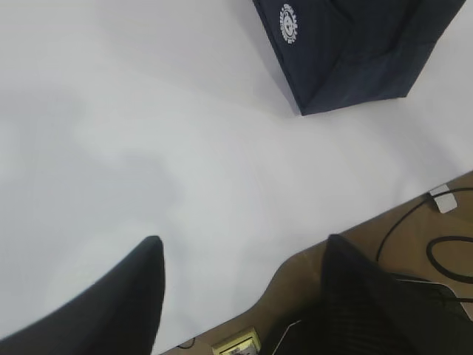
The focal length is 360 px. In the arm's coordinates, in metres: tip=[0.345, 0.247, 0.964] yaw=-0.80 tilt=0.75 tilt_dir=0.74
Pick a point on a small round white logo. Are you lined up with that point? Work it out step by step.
Small round white logo: at (288, 21)
Spot straight below the gripper: (231, 293)
Error right in the image ≈ 0.050 m
Error up in the image ≈ 0.242 m
Image right, in the arm's axes = (cos(yaw), sin(yaw)) = (cos(-0.80), sin(-0.80)) = (0.697, -0.717)
Image up, in the arm's axes = (-sin(yaw), cos(yaw)) = (0.717, 0.697)
Move = error right × image right + error up × image up = 0.050 × (0.697, -0.717) + 0.242 × (0.717, 0.697) = (0.208, 0.133) m
Target = tip + move = (0.345, 0.247) + (0.208, 0.133) = (0.553, 0.380) m
Distance to move = √(0.208² + 0.133²) = 0.247 m
Lined up (within 0.02 m)? 0.247 ≥ 0.02, so no
